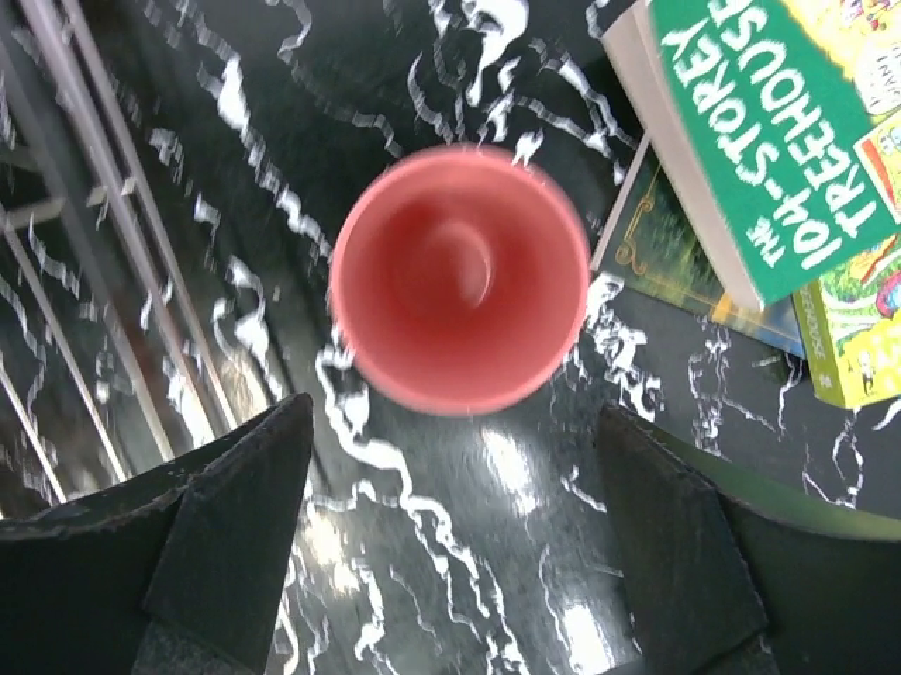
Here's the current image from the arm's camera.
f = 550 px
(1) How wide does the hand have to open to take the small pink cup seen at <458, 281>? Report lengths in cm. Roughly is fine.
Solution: approx. 8 centimeters
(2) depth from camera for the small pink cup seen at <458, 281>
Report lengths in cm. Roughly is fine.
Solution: approx. 27 centimeters
